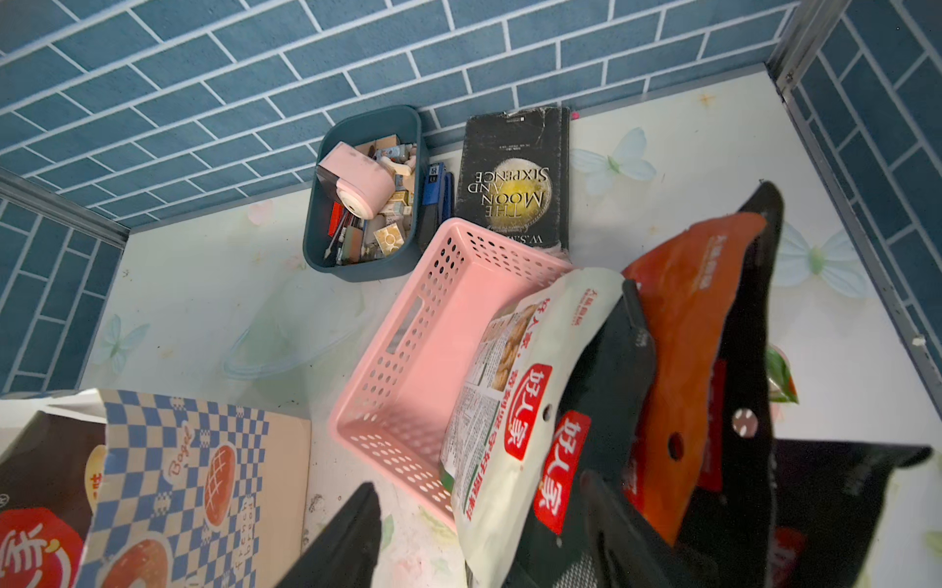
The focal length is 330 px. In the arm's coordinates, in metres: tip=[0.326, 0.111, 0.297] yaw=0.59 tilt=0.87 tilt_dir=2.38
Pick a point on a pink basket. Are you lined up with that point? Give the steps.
Pink basket: pixel (423, 330)
Spot straight below the gripper: (518, 473)
Gap right in the image ~ -0.138 m
Gap up in the image ~ 0.138 m
Image right, in the arm's axes = (cos(yaw), sin(yaw)) = (cos(0.59), sin(0.59)) = (0.831, 0.556)
Image up, in the arm's axes = (-sin(yaw), cos(yaw)) = (-0.556, 0.831)
Move = gap right * image right + gap up * image up = -0.138 * (0.831, 0.556) + 0.138 * (-0.556, 0.831) = (-0.191, 0.038) m
Goal = tip + move = (0.326, 0.111) + (-0.191, 0.038) = (0.135, 0.149) m
Length of the move = sqrt((-0.191)**2 + 0.038**2) = 0.195 m
Lined up (within 0.02 m)? 0.195 >= 0.02, so no
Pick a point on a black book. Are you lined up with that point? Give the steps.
Black book: pixel (515, 177)
Spot straight below the gripper: (518, 473)
Gap right in the image ~ -0.013 m
Gap up in the image ~ 0.336 m
Image right, in the arm's axes = (cos(yaw), sin(yaw)) = (cos(0.59), sin(0.59)) = (0.831, 0.556)
Image up, in the arm's axes = (-sin(yaw), cos(yaw)) = (-0.556, 0.831)
Move = gap right * image right + gap up * image up = -0.013 * (0.831, 0.556) + 0.336 * (-0.556, 0.831) = (-0.198, 0.272) m
Goal = tip + move = (0.326, 0.111) + (-0.198, 0.272) = (0.128, 0.383) m
Length of the move = sqrt((-0.198)**2 + 0.272**2) = 0.336 m
Lined up (within 0.02 m)? 0.336 >= 0.02, so no
